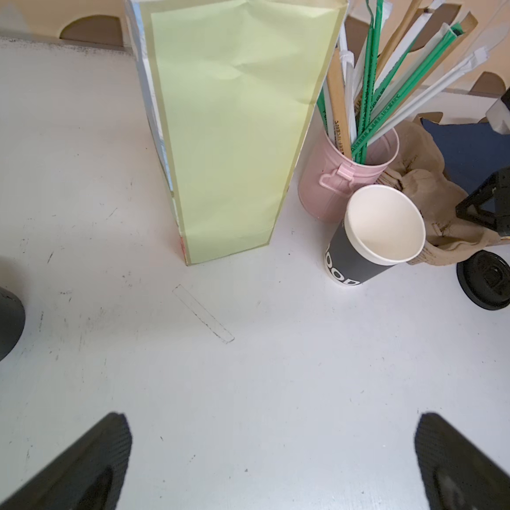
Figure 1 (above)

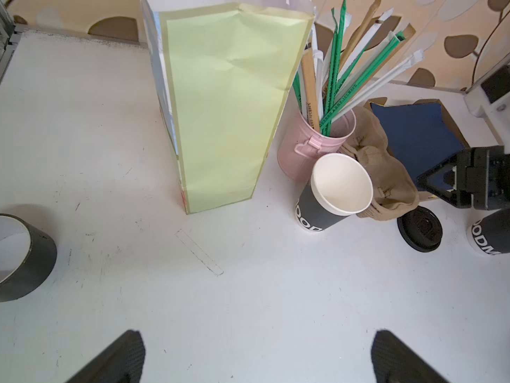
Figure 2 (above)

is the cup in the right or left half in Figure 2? right
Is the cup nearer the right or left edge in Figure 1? right
